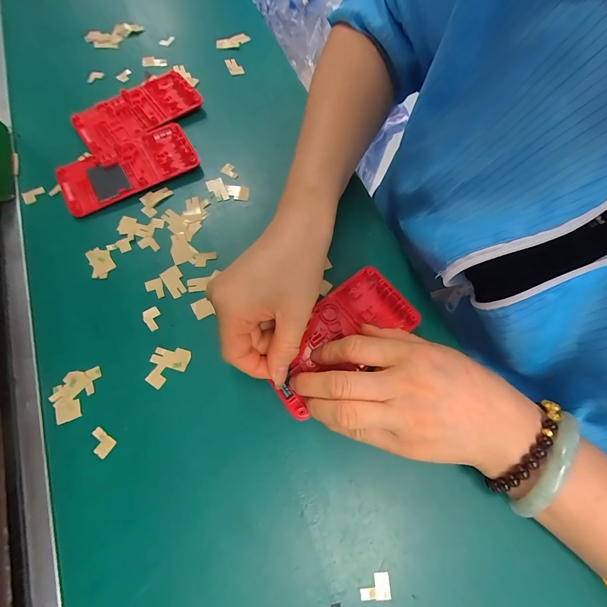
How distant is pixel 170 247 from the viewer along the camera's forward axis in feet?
0.88

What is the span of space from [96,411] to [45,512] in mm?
62

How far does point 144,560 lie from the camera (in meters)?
0.19

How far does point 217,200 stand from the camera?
0.29 meters

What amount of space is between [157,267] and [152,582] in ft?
0.70

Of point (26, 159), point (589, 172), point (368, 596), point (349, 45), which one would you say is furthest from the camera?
point (26, 159)

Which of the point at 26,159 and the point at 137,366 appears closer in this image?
the point at 137,366

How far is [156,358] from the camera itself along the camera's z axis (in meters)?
0.23

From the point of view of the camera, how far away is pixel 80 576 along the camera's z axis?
181mm

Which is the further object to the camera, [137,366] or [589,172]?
[137,366]

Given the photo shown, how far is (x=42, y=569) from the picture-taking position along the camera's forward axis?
182 mm

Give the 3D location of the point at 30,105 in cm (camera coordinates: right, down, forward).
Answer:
(-34.2, -24.8, 38.8)

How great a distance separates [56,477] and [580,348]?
0.34m

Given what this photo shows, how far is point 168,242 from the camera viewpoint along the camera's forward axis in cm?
26.9

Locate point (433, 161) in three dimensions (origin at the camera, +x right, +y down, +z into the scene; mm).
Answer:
(95, -104, 226)

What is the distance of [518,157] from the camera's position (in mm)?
170

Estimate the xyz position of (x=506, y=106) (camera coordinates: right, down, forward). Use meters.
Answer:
(0.115, -0.111, 0.175)

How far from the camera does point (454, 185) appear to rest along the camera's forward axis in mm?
209

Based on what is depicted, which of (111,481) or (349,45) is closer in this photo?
(111,481)

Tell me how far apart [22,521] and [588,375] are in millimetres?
359

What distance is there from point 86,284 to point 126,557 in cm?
19.5

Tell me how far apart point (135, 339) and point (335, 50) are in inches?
10.99

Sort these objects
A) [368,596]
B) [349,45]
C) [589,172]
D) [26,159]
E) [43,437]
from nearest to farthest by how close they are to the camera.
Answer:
1. [589,172]
2. [368,596]
3. [43,437]
4. [349,45]
5. [26,159]
